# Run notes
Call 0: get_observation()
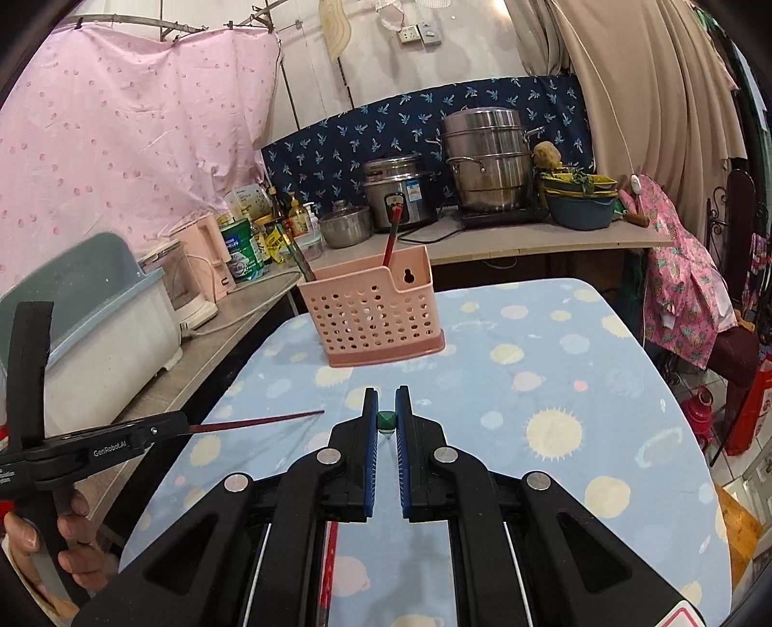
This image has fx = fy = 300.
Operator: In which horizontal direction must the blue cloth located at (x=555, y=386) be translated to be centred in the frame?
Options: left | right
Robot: left
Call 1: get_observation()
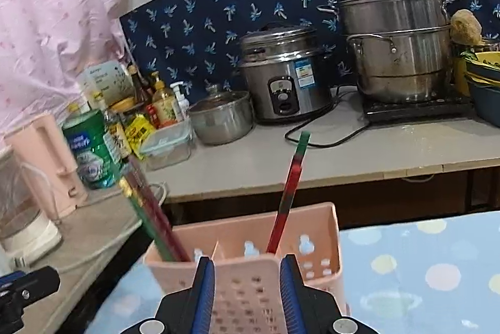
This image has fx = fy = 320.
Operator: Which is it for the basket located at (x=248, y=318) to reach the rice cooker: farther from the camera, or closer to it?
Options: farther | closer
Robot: farther
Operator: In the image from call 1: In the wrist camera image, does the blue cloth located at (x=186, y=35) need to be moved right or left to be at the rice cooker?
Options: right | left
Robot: right
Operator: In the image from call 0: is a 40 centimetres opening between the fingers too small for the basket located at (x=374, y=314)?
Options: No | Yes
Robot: No
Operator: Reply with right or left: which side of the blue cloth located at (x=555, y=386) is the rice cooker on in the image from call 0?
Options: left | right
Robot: left
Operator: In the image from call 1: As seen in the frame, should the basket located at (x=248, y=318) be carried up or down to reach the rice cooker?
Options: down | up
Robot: up
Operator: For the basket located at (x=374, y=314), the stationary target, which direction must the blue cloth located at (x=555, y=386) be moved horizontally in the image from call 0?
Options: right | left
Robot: left
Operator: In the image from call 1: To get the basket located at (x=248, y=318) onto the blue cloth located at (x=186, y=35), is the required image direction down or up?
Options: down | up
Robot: up
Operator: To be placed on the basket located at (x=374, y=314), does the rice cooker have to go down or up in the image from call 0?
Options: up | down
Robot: down
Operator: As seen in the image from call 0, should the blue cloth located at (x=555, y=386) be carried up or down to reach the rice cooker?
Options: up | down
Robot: up
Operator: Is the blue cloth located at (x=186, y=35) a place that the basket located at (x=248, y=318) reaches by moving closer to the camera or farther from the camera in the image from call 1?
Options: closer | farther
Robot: farther
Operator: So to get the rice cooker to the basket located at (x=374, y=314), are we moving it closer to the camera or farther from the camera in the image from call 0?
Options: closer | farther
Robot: closer
